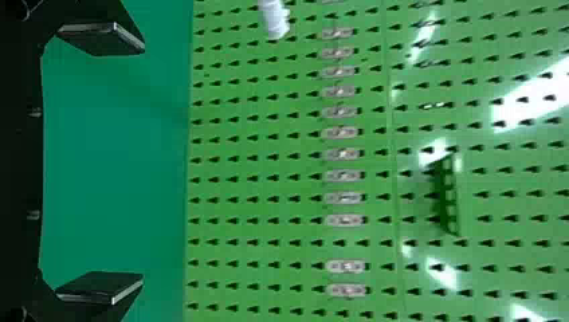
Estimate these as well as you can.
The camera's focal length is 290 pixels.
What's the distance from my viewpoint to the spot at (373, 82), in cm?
67.7

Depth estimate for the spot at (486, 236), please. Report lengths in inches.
23.4

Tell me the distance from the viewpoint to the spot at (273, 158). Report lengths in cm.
72.3

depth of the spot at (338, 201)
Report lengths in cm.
65.4

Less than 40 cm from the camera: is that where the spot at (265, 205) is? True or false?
false

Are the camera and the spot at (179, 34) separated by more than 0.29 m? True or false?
true

